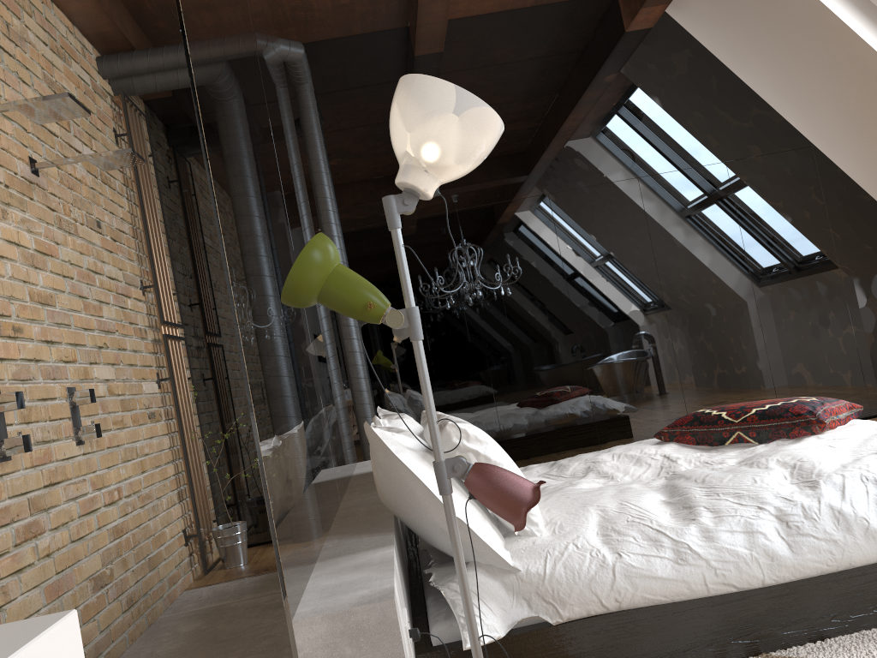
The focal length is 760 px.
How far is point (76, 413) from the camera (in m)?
3.150
